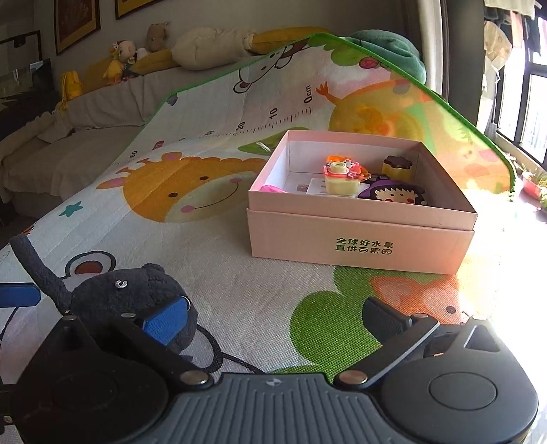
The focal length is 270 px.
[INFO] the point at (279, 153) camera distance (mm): 322
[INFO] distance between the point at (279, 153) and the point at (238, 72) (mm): 594
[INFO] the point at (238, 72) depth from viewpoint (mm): 755
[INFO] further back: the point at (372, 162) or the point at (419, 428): point at (372, 162)
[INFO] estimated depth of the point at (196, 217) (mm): 318
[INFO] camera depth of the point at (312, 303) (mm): 205
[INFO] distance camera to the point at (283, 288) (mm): 219
